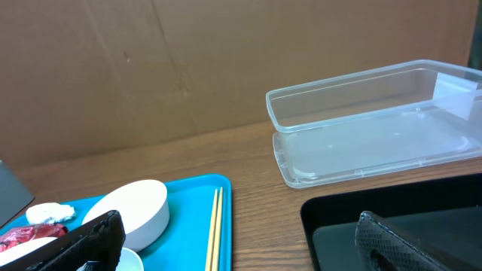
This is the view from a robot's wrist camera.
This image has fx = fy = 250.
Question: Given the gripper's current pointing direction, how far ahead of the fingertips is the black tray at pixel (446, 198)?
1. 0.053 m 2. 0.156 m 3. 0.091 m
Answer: 2

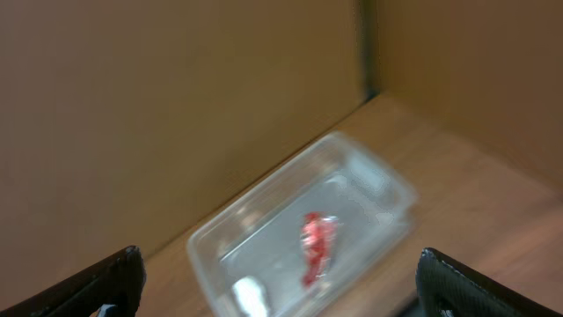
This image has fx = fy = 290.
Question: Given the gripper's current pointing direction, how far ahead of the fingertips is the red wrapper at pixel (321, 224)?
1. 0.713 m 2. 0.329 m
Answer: 2

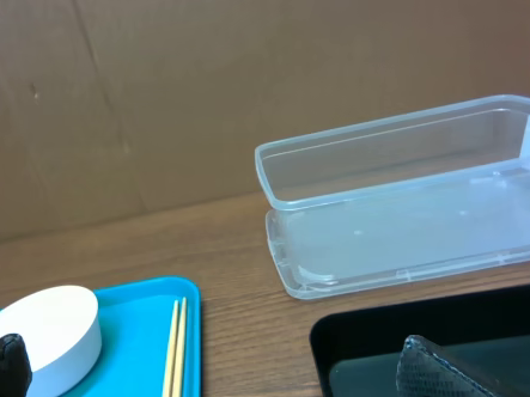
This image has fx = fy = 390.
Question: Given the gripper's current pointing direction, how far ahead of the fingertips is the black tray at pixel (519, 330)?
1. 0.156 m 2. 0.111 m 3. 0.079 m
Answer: 1

